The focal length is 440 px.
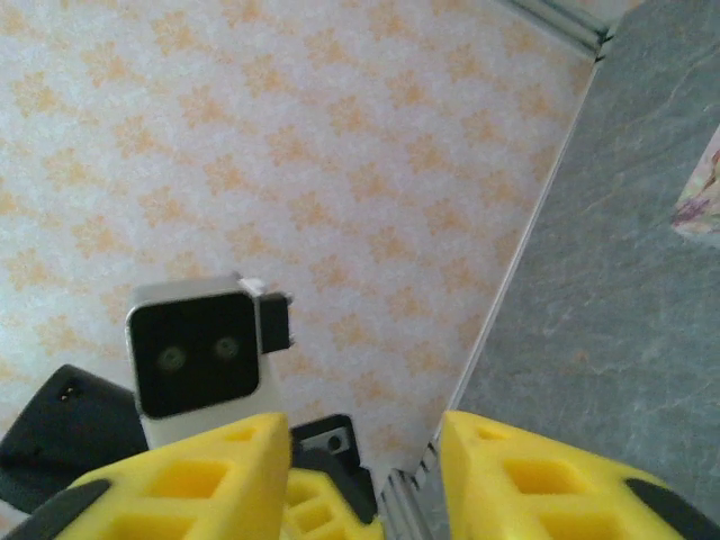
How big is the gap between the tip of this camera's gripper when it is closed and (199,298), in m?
0.081

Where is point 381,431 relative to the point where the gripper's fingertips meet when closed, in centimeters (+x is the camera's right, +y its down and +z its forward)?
(2.7, 22.4, 59.6)

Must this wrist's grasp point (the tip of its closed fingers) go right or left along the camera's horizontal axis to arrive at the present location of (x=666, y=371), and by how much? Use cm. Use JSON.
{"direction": "right", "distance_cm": 22.8}

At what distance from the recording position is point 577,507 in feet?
0.189

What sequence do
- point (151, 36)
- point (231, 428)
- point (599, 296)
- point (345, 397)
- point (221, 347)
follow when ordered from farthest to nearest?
1. point (345, 397)
2. point (151, 36)
3. point (599, 296)
4. point (221, 347)
5. point (231, 428)

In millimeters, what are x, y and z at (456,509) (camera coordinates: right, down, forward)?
(17, 45, 81)

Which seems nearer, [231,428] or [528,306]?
[231,428]

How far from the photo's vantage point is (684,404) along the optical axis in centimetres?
30.8

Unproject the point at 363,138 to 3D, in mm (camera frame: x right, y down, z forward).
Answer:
(-1, -181, 626)

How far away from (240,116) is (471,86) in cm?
33.5

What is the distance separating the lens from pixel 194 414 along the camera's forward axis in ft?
0.504

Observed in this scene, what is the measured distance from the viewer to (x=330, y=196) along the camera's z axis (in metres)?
0.628

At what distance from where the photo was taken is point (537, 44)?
0.649m

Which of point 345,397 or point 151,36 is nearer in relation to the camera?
point 151,36

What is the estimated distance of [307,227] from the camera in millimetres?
629

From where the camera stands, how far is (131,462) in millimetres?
68

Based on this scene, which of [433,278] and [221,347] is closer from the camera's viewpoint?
[221,347]

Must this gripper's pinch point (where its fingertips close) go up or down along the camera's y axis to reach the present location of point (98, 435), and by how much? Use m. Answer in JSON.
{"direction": "down", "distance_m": 0.042}

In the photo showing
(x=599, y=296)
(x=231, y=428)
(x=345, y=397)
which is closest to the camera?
(x=231, y=428)

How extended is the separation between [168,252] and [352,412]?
1.175 ft

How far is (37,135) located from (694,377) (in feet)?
2.416

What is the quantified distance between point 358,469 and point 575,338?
32.6cm

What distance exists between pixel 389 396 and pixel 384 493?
0.160m

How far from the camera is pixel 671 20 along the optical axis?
477 mm

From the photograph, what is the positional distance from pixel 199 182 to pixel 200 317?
0.495 metres

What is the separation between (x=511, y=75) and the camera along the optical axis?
25.56 inches

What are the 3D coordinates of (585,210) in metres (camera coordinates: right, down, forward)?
(0.249, -0.062, 0.492)
